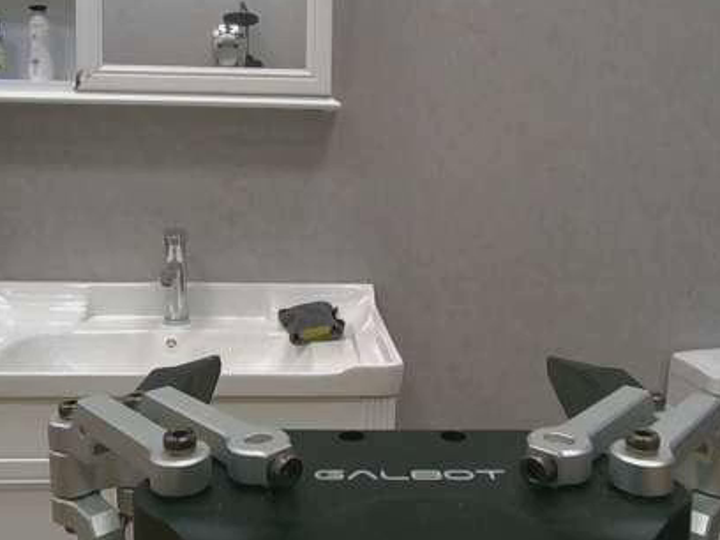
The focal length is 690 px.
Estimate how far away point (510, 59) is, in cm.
97.2
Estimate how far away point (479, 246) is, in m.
1.004
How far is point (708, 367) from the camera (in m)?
1.169
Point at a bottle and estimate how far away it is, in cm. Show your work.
Location: (39, 64)
Edge pixels: (39, 6), (39, 82)
Span in pixels = 82 − 6 = 76 px
Real span ≈ 13.9 cm
Distance = focal length × real span ÷ span in pixels = 690 × 13.9 ÷ 76 = 126.2 cm
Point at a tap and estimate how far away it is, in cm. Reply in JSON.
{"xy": [173, 276], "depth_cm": 128.9}
